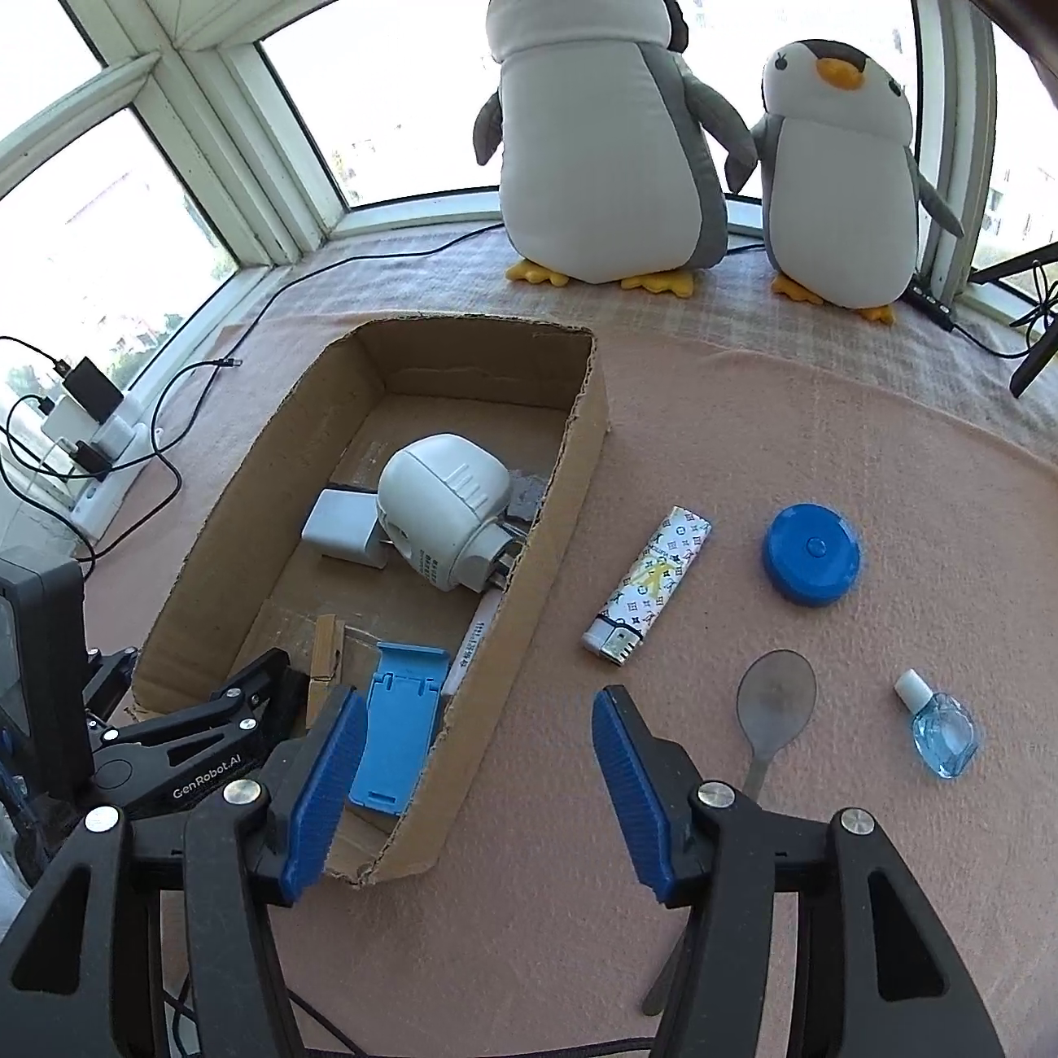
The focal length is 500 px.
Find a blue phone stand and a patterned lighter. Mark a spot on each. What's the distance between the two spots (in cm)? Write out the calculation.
Blue phone stand: pixel (399, 733), depth ~ 21.3 cm
Patterned lighter: pixel (647, 599), depth ~ 21.1 cm
Offset in the image plane ~ 12.4 cm
Depth offset = 21.3 - 21.1 = 0.2 cm
Distance = sqrt(offset in the image plane**2 + depth offset**2) = sqrt(12.4**2 + 0.2**2) = 12.4 cm
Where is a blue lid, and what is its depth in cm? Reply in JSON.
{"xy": [811, 554], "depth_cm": 19.2}
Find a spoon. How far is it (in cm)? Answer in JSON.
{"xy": [773, 709], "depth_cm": 17.5}
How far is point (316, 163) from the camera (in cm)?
44.3
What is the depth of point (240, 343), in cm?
46.1
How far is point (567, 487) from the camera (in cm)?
20.8
